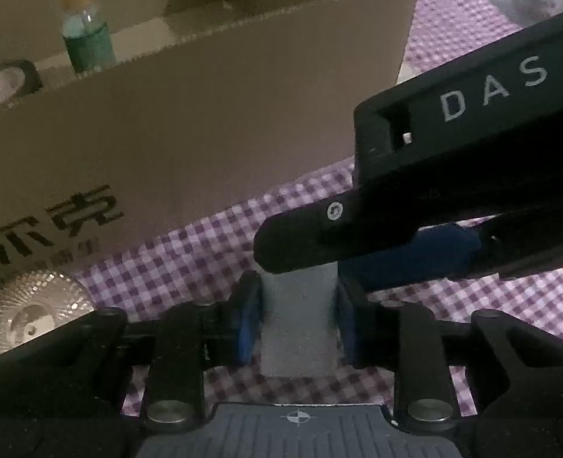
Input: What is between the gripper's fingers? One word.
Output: Block
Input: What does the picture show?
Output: A black gripper is at a pale grey block on a purple and white checked cloth, with a brown cardboard box behind and a shiny round object to the left.
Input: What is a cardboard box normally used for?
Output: Storing or shipping things
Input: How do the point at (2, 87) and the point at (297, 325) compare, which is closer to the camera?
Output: the point at (297, 325)
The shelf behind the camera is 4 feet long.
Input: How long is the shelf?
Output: 4 feet
